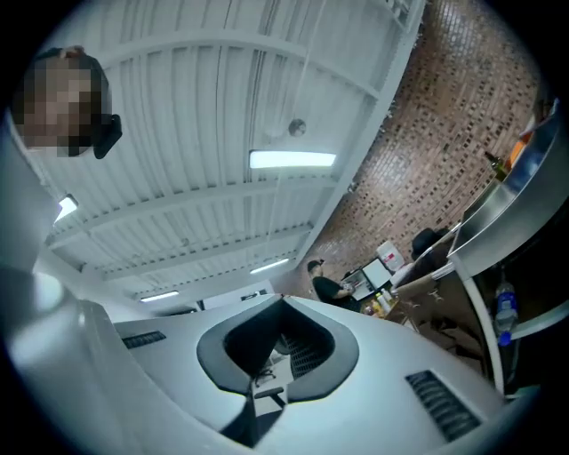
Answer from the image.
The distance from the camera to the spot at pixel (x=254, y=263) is 22.3 ft.
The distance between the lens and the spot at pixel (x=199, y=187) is 8.0 ft.
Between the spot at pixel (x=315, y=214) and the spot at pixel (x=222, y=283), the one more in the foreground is the spot at pixel (x=315, y=214).
